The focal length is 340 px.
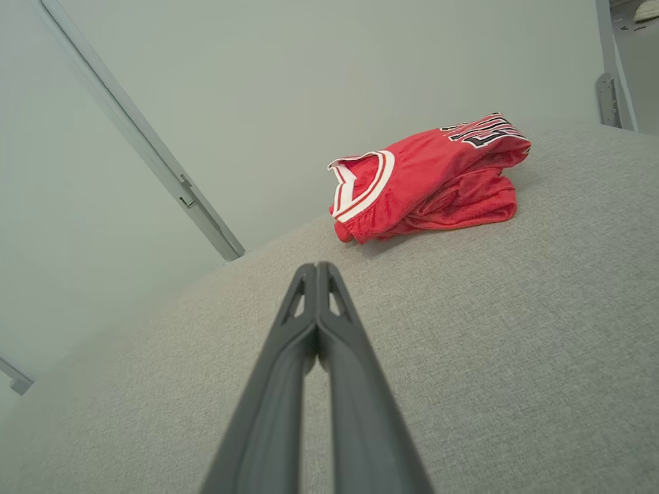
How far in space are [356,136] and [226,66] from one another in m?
0.312

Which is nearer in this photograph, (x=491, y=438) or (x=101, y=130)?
(x=491, y=438)

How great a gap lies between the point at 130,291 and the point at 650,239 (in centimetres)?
104.5

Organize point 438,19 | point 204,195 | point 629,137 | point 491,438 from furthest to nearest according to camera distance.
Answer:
1. point 204,195
2. point 438,19
3. point 629,137
4. point 491,438

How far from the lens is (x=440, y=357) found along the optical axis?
0.802 ft

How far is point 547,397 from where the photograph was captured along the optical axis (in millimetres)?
199

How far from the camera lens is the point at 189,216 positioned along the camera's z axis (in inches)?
32.63

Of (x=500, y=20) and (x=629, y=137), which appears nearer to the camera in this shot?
(x=629, y=137)

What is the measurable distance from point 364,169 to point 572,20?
61.2 cm

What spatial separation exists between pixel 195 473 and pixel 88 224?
0.784m

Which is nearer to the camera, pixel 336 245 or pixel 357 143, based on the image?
pixel 336 245

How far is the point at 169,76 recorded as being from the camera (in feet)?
2.227

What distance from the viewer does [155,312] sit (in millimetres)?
557

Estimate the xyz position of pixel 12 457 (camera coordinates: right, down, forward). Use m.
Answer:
(-0.448, 0.301, 0.429)

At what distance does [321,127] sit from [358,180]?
0.412 meters

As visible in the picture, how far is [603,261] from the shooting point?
24.2cm

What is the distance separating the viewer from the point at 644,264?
22.6 cm

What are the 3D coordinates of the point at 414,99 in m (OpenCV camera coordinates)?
(0.182, -0.313, 0.724)

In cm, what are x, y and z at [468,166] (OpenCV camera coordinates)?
(13.1, -7.6, 32.7)

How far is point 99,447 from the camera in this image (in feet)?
1.143

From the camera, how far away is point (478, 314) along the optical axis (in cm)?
25.6

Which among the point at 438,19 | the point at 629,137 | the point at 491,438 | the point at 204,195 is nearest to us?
the point at 491,438

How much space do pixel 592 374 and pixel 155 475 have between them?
34.2cm
